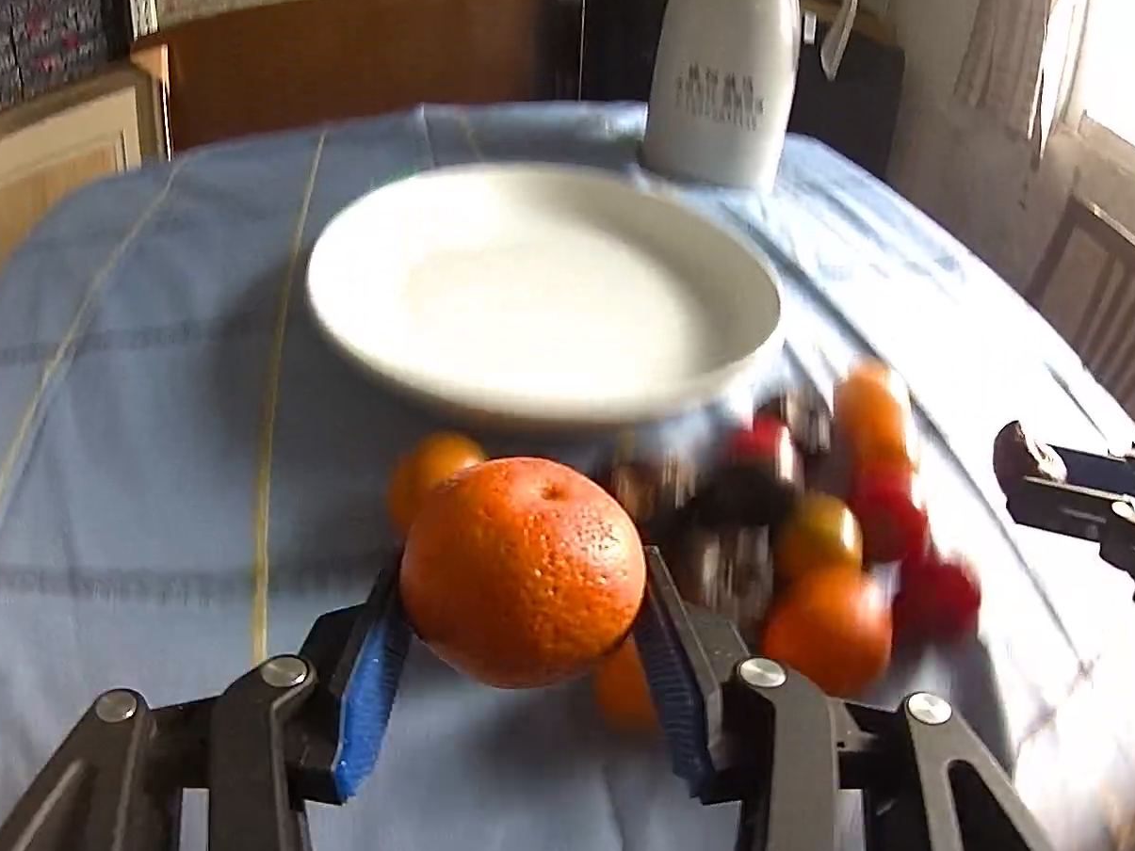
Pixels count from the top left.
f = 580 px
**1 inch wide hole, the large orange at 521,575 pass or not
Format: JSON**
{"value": false}

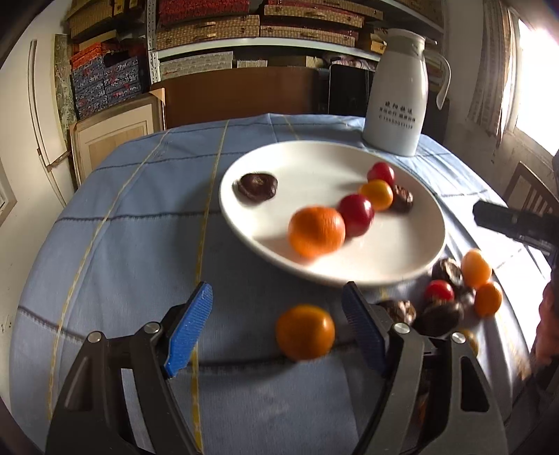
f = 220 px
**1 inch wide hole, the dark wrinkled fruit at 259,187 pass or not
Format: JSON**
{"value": false}

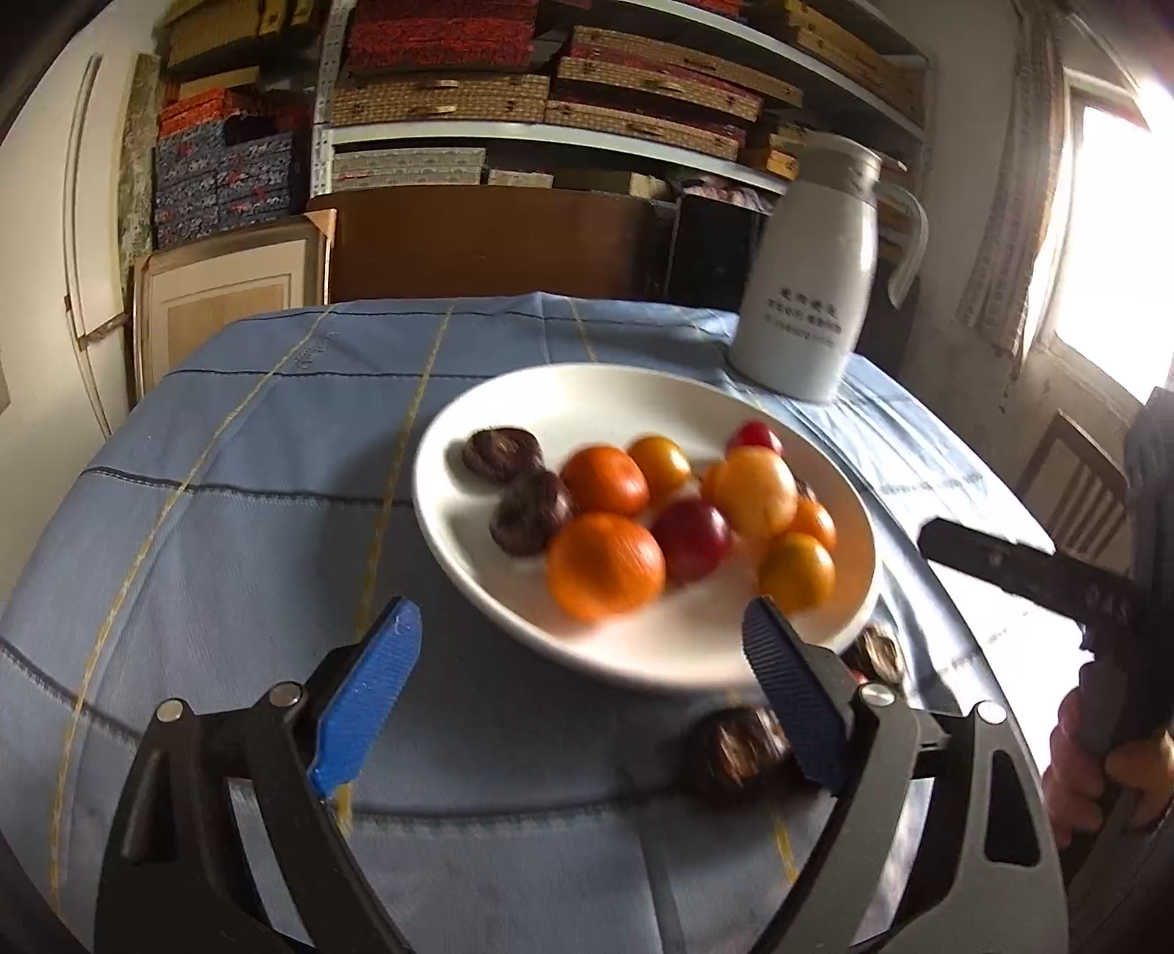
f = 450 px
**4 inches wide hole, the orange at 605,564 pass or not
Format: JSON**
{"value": true}

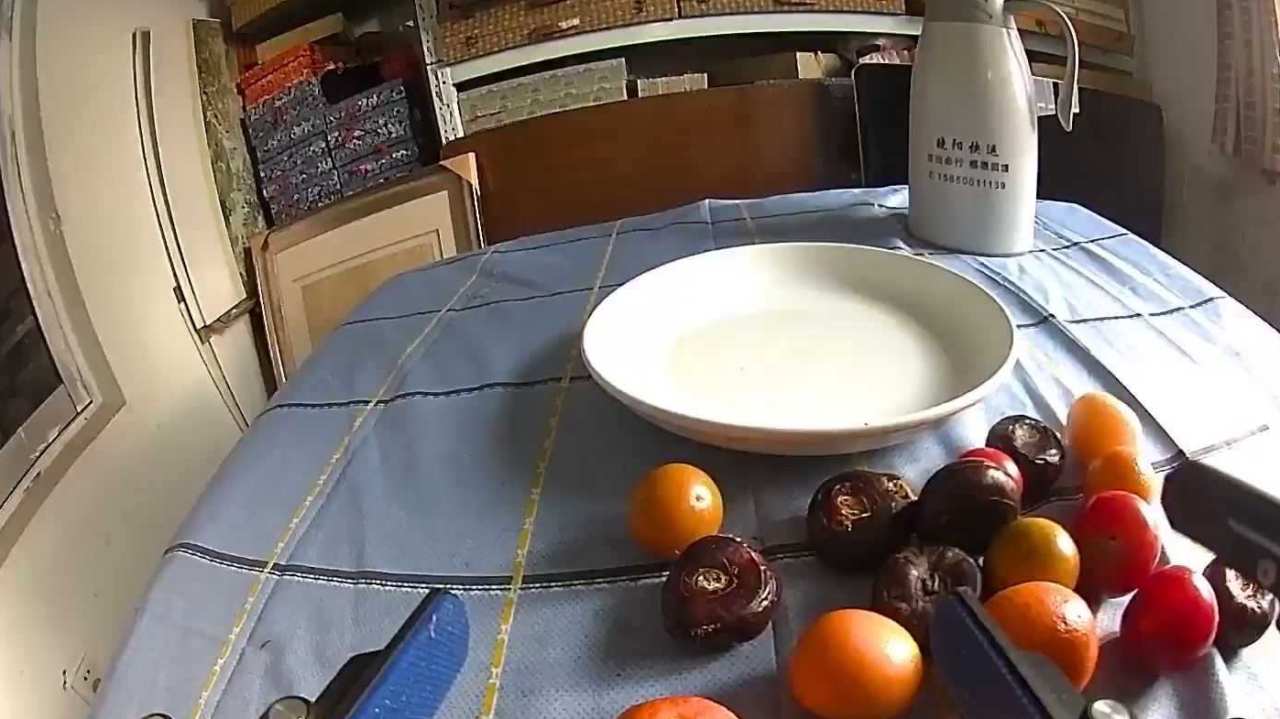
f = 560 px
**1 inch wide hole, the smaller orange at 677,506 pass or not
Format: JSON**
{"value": false}

